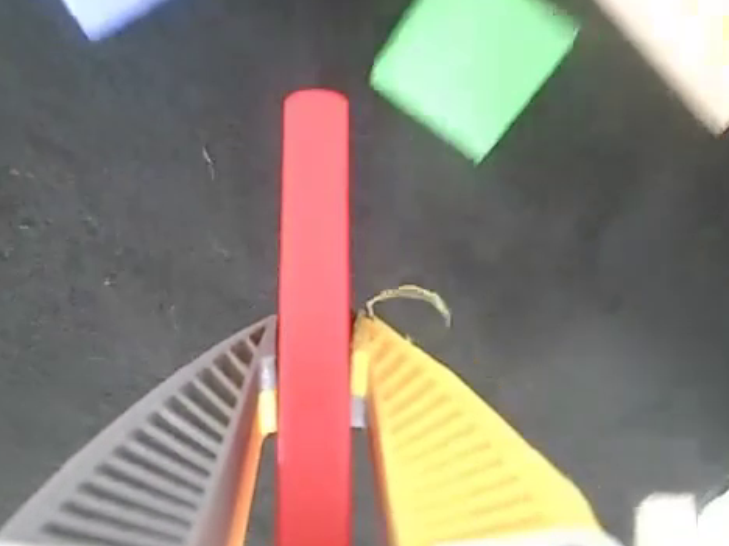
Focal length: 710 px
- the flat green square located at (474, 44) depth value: 162 millimetres
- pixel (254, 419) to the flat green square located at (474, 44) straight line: 101 millimetres
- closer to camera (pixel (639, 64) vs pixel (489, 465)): pixel (489, 465)
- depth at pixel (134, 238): 191 millimetres
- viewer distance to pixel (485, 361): 217 millimetres
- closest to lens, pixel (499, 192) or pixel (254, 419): pixel (254, 419)
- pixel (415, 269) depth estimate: 200 millimetres
